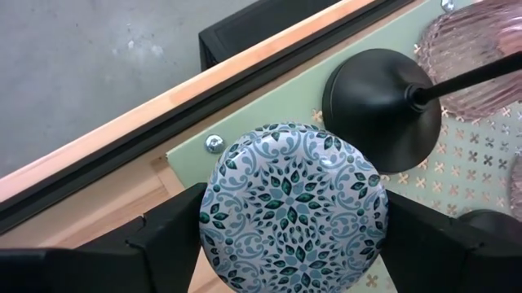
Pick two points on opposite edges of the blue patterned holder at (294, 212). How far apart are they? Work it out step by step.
Actual size ≈ 6.3 cm
Edges: (201, 207), (387, 207)
Size in the image = 387 − 201 = 186 px
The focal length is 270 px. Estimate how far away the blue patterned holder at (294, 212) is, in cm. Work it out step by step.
Depth = focal length × actual size / size in the image = 270 × 6.3 / 186 = 9.1 cm
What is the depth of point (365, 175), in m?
0.087
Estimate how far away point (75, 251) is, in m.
0.041
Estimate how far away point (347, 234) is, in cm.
8.9
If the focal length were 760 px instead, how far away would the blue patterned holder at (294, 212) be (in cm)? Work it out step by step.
Depth = focal length × actual size / size in the image = 760 × 6.3 / 186 = 25.7 cm
